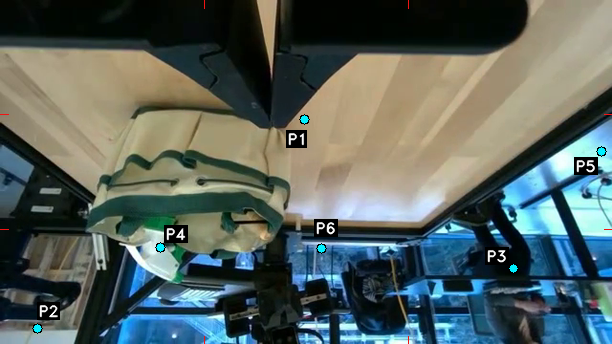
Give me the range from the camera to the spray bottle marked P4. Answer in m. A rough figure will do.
0.3 m
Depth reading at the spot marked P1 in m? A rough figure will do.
0.4 m
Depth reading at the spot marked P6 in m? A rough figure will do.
3.2 m
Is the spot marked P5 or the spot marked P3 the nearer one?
The spot marked P5
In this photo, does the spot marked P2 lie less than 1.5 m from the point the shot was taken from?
No
